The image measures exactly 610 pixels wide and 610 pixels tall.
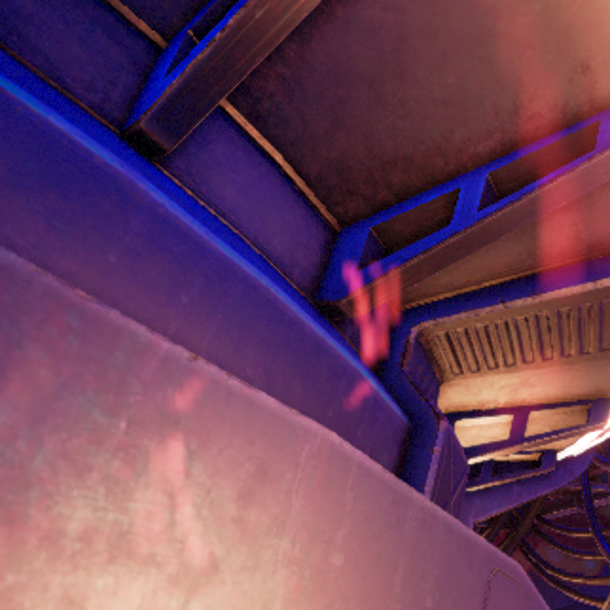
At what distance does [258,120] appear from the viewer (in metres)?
1.55

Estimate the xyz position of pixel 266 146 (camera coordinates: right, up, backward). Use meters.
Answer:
(-0.10, 0.38, -1.59)

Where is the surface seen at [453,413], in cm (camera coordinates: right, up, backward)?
(68, -52, -278)

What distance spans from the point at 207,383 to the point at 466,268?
1271 mm

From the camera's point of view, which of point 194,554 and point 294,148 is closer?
point 194,554

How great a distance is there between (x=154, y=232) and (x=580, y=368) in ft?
6.33

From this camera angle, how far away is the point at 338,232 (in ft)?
5.90

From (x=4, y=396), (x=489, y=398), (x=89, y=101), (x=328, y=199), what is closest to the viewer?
(x=4, y=396)

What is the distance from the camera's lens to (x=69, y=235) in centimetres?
103

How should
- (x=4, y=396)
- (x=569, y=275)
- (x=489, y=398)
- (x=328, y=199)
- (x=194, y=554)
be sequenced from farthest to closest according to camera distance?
(x=489, y=398)
(x=569, y=275)
(x=328, y=199)
(x=194, y=554)
(x=4, y=396)

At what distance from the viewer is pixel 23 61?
4.01 ft

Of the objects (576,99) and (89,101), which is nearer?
(89,101)

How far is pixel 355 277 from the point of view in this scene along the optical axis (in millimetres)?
1655

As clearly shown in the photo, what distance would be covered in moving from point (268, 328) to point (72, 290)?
59 cm

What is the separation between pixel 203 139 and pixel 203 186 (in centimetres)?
11

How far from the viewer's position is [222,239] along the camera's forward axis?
4.20 ft

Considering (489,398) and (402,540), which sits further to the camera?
(489,398)

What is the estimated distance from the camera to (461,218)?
5.11 ft

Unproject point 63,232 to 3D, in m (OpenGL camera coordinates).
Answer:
(-0.40, 0.11, -1.03)

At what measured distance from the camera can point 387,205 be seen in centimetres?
173

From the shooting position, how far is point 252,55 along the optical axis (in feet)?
3.97

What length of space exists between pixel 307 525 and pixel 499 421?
211 cm

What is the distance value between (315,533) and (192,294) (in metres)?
0.52
